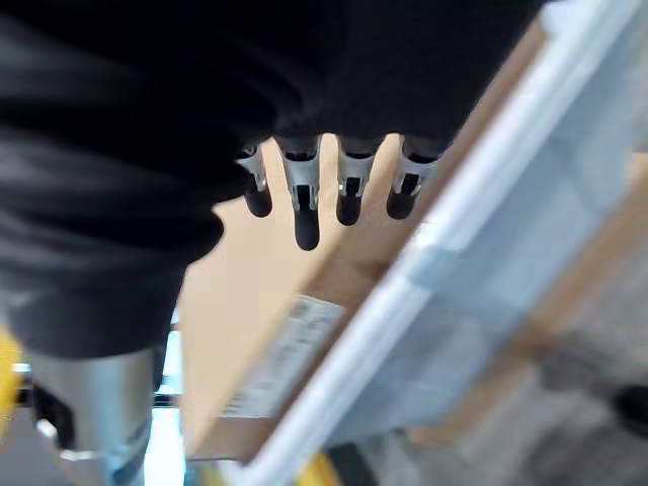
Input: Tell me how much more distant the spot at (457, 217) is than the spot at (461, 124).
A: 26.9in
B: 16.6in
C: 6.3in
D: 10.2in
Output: C
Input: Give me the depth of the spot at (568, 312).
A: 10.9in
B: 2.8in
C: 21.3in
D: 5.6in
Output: C
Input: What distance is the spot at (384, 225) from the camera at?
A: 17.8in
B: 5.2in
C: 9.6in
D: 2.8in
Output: C
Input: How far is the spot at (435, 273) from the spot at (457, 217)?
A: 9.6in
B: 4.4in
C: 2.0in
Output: C
